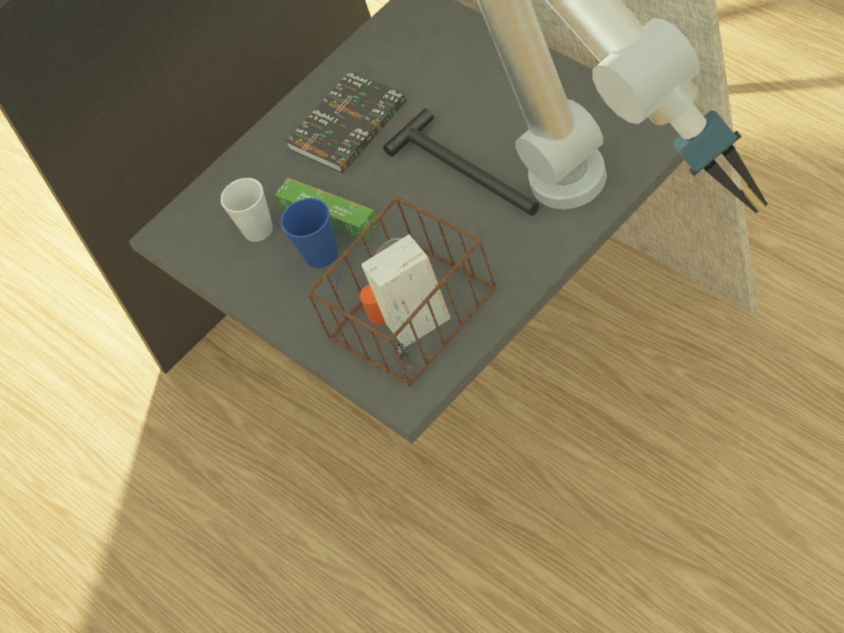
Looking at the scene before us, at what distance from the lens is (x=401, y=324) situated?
118.09 inches

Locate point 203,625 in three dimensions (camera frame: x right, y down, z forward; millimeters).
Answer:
(-430, 610, 3531)

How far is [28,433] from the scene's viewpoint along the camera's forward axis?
391.9 cm

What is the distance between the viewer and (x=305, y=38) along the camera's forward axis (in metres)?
3.749

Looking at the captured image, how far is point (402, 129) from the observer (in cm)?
330.9

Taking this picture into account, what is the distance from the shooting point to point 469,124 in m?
3.313

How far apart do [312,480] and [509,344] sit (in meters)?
0.502

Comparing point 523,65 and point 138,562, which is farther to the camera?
point 138,562

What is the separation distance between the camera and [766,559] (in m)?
3.338

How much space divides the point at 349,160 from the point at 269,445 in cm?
73.3

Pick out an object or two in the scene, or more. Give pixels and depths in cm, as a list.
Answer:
- cup [248, 208]: 317.8 cm

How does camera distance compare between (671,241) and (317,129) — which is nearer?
(317,129)

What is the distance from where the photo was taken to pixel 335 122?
3.366m

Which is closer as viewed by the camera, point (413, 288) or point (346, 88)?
point (413, 288)

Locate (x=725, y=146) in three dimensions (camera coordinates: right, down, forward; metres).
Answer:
(0.439, -0.246, 2.589)

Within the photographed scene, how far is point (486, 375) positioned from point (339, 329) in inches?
30.34

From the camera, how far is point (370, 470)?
11.997ft

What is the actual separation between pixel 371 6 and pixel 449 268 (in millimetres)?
1521
